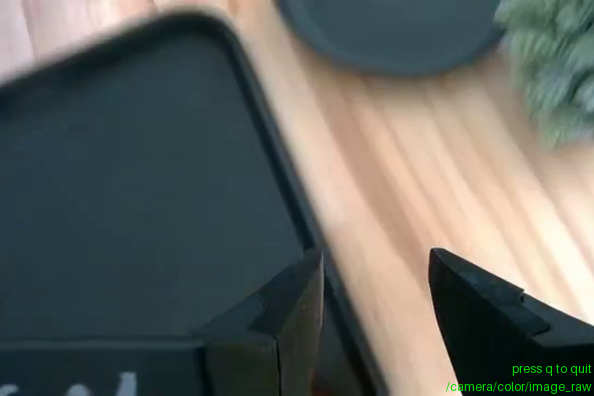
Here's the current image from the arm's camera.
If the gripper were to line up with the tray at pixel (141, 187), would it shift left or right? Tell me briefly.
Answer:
Hmm, left.
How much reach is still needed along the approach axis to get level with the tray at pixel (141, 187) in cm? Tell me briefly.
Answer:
21.2 centimetres from the fingertips.
